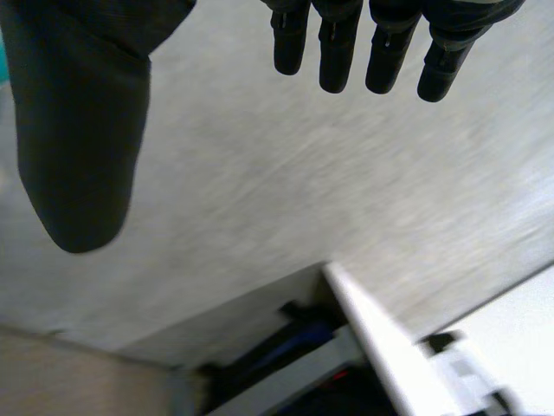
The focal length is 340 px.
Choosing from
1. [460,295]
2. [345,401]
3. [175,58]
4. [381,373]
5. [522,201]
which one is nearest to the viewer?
[175,58]

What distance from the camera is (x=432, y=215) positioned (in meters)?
1.213

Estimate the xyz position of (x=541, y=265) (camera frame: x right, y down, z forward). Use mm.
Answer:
(1380, 312, 1742)

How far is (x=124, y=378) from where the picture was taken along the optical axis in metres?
1.187

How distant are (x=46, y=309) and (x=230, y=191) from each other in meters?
0.657

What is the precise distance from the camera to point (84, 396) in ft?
3.383

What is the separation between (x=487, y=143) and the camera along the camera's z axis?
1058 millimetres

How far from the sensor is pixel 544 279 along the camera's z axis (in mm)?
1705

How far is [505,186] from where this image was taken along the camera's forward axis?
48.32 inches

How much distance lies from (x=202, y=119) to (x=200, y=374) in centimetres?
119.7

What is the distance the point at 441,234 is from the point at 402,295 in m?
0.370

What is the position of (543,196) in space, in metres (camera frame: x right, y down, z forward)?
(1.069, -0.035, 1.340)

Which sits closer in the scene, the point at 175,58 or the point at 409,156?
the point at 175,58

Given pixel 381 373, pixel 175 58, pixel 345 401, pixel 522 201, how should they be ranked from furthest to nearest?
pixel 522 201 → pixel 345 401 → pixel 381 373 → pixel 175 58

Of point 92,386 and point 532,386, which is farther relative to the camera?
point 532,386

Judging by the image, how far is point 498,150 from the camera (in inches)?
43.04

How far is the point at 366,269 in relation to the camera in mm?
1311

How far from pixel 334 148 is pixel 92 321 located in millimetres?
918

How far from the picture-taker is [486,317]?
1757mm

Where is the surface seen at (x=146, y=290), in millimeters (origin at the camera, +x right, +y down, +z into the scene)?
(-395, 266, 1056)

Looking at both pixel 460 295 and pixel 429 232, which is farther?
pixel 460 295

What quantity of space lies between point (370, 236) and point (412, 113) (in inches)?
17.74

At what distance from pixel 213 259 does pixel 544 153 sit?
1.184 m
